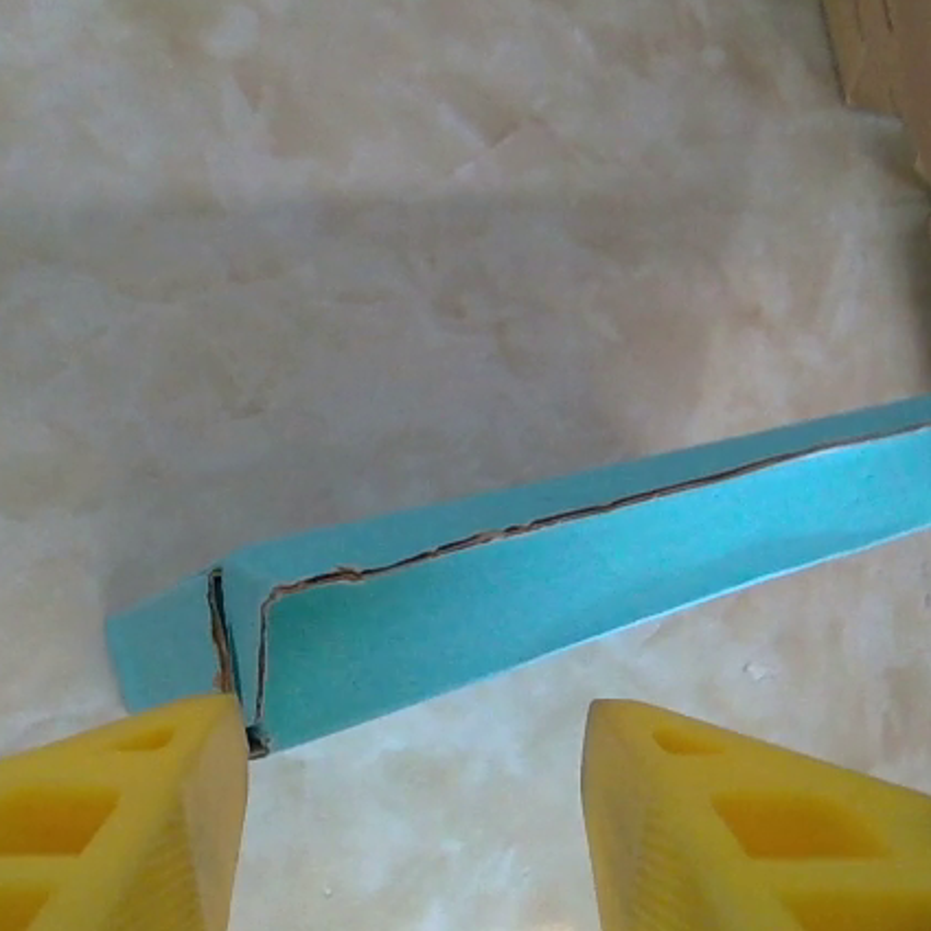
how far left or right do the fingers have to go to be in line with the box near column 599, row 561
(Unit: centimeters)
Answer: 3.2 cm to the right
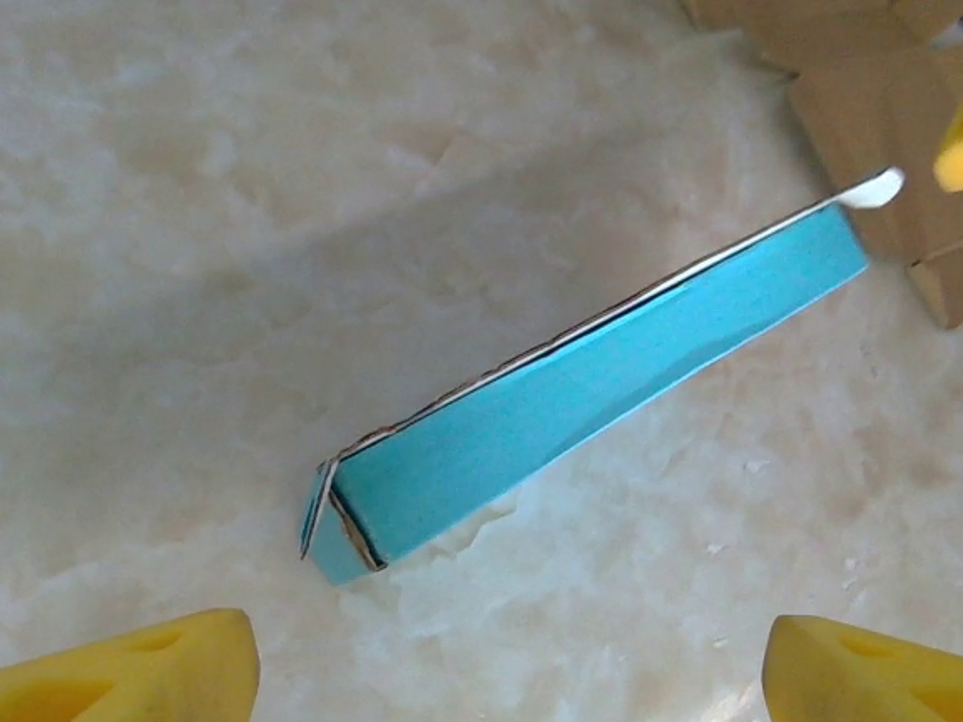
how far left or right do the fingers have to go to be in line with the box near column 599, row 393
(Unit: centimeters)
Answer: 2.4 cm to the right
